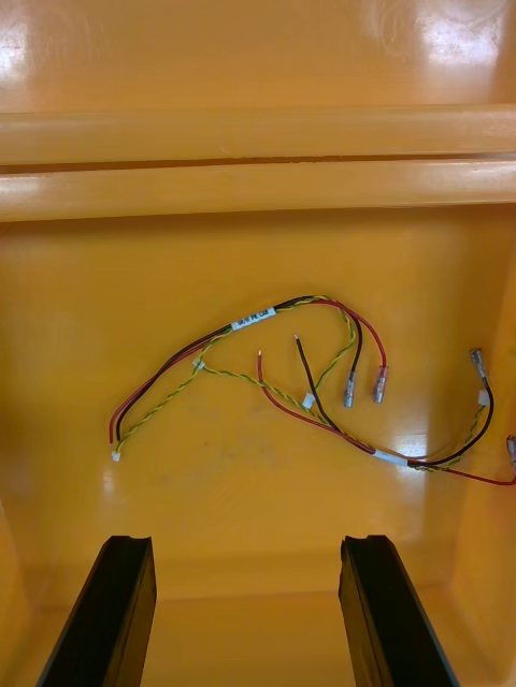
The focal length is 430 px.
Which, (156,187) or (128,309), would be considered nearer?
(156,187)

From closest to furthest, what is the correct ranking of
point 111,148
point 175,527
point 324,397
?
point 111,148 → point 324,397 → point 175,527

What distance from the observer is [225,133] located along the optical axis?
137 mm

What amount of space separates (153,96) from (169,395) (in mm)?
149

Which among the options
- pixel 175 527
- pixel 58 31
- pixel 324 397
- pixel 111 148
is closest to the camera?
pixel 111 148

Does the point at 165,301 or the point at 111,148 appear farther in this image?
the point at 165,301

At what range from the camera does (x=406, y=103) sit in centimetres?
19.4

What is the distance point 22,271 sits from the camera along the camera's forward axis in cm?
21.1

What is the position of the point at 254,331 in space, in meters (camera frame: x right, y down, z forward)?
(0.003, -0.006, 0.228)

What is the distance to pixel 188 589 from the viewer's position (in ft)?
0.974

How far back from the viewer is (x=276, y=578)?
296 millimetres

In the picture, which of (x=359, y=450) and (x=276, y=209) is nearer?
(x=276, y=209)

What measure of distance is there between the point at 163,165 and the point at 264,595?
0.292 meters

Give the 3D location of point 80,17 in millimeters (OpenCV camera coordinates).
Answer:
(-70, -136, 175)

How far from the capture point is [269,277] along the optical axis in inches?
8.59

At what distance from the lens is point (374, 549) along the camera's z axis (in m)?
0.100

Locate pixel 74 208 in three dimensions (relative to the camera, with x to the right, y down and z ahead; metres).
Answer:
(-0.059, -0.045, 0.142)

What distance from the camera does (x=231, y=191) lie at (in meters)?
0.143

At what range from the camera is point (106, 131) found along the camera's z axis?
0.443 ft

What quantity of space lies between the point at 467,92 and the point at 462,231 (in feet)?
0.207

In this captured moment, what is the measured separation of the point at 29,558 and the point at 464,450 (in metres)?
0.291

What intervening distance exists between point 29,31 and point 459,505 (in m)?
0.350

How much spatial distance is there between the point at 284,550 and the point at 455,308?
19.1 centimetres
